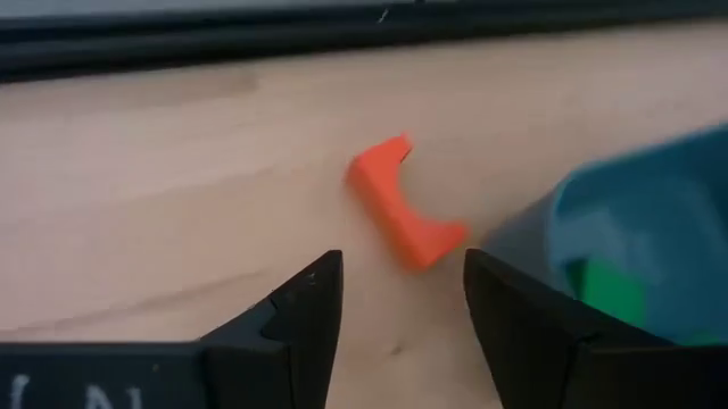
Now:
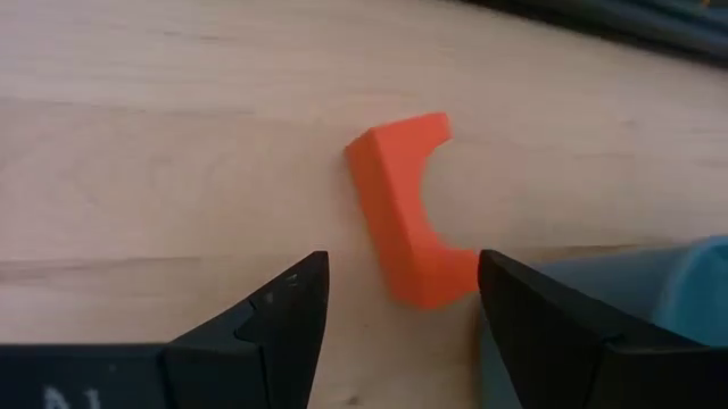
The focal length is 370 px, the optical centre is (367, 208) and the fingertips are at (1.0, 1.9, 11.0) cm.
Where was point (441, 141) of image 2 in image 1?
[406, 153]
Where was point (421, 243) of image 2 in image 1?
[409, 226]
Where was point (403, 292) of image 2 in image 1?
[406, 260]
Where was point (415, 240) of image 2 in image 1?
[405, 225]
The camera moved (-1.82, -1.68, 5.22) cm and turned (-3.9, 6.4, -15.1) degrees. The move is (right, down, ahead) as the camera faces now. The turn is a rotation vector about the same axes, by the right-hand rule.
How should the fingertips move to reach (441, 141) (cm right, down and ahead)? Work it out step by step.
Same point in image 1: (406, 153)
Lens distortion: small
Without the rotation = (406, 153) rotated by (3.9, -6.4, 15.1) degrees = (382, 135)
Disparity in x = 382 - 441 = -59 px
Pixels from centre = 382 - 367 = 15 px
Depth = (focal length · move right - pixels from centre · move ahead) / disparity = (370 · (-1.82) - 15 · 5.22) / (-59) = (-673.4 - 78.3) / (-59) = -751.7 / (-59) = 12.7 cm
Right of the camera = (x - centre x) · depth / focal length = (441 - 367) · 12.7 / 370 = 2.5 cm
Down from the camera = (y - centre y) · depth / focal length = (141 - 208) · 12.7 / 370 = -2.3 cm
Offset = (right, down, depth) - fingertips = (2.5, -2.3, 12.7) - (1.0, 1.9, 11.0) = (1.5, -4.2, 1.7) cm
Would the fingertips close on that exact spot? no
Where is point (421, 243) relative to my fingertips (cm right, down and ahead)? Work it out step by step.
Same point in image 1: (409, 226)
Lens distortion: small
Without the rotation = (409, 226) rotated by (3.9, -6.4, 15.1) degrees = (365, 206)
Disparity in x = 365 - 421 = -56 px
Pixels from centre = 365 - 367 = -2 px
Depth = (focal length · move right - pixels from centre · move ahead) / disparity = (370 · (-1.82) - (-2) · 5.22) / (-56) = (-673.4 - (-10.44)) / (-56) = -662.96 / (-56) = 11.8 cm
Right of the camera = (x - centre x) · depth / focal length = (421 - 367) · 11.8 / 370 = 1.7 cm
Down from the camera = (y - centre y) · depth / focal length = (243 - 208) · 11.8 / 370 = 1.1 cm
Offset = (right, down, depth) - fingertips = (1.7, 1.1, 11.8) - (1.0, 1.9, 11.0) = (0.7, -0.8, 0.8) cm
Would the fingertips close on that exact spot? maybe
